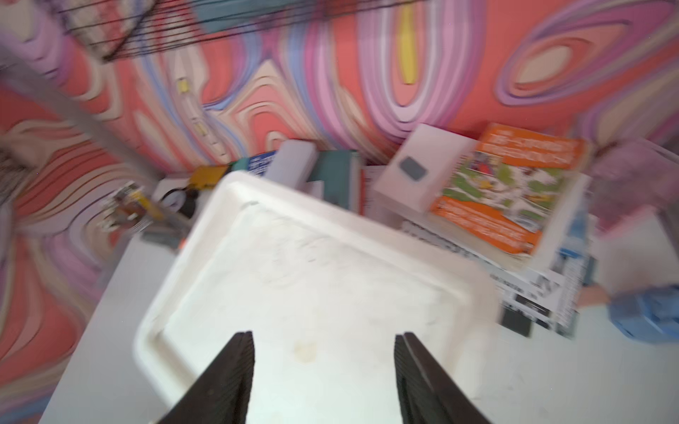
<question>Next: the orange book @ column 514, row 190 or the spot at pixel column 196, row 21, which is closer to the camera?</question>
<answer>the orange book @ column 514, row 190</answer>
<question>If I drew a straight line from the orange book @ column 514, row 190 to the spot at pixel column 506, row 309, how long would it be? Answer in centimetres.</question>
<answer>about 18.0 centimeters</answer>
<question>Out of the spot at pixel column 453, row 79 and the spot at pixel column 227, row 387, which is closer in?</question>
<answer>the spot at pixel column 227, row 387</answer>
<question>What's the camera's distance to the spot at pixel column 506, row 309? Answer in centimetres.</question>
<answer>about 37.8 centimeters</answer>
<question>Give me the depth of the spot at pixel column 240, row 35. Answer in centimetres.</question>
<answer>about 39.8 centimeters</answer>
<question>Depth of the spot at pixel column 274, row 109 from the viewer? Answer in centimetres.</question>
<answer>about 51.0 centimeters</answer>
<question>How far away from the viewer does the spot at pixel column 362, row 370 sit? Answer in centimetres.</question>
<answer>about 18.6 centimeters</answer>
